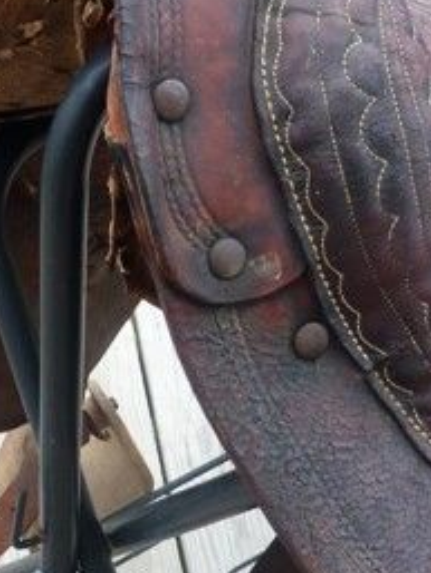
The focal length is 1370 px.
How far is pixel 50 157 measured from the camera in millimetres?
631

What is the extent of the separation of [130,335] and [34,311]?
35.0 inches

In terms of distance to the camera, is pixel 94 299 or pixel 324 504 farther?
pixel 94 299

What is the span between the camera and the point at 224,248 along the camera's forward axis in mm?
527

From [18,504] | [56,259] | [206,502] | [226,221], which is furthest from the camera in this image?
[18,504]

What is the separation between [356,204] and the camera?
553 mm

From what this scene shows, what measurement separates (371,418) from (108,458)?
0.61 metres

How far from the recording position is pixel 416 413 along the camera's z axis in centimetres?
59

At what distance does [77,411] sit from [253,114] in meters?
0.25

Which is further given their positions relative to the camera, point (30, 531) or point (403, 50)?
point (30, 531)

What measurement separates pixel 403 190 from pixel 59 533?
0.33 m

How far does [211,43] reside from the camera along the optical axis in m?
0.53

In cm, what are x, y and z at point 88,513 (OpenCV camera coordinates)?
(-8, 13, 81)

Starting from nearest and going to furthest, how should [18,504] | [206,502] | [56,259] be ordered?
[56,259] → [206,502] → [18,504]

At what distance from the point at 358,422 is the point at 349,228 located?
0.08 meters

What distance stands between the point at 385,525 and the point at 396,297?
0.30 feet

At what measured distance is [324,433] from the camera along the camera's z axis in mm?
554

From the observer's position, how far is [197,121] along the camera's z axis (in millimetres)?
525

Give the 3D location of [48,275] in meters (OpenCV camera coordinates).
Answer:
(-0.08, -0.01, 0.68)

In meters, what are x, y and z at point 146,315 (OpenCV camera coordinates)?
(-0.09, 0.04, 1.84)

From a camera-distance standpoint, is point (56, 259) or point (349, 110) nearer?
point (349, 110)

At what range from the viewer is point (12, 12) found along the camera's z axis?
0.64 meters

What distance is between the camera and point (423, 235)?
58cm
